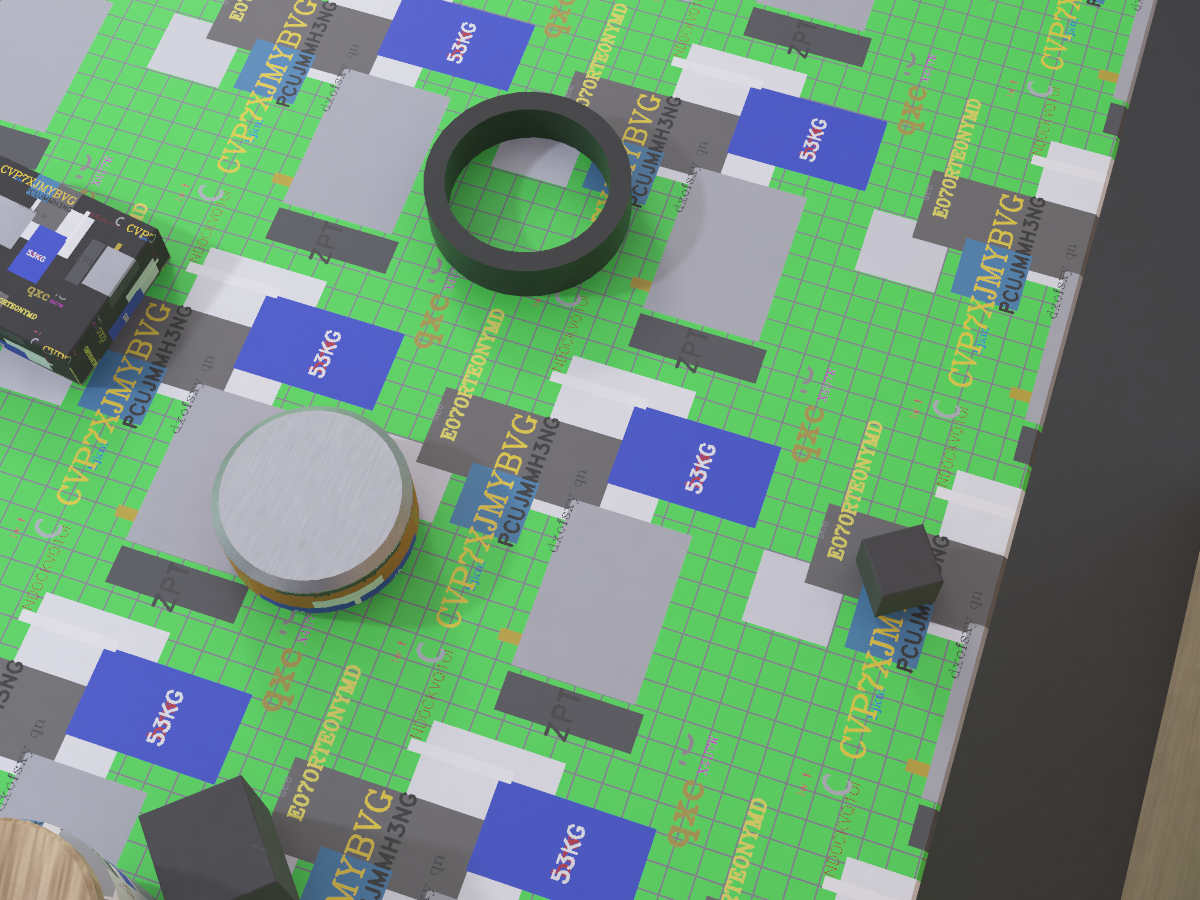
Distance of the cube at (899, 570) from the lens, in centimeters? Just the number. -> 78.0
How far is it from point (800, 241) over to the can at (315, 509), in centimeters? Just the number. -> 26.0
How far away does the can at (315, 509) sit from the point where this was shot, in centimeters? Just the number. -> 78.5
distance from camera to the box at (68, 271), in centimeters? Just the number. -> 84.0
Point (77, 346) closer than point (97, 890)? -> Nope
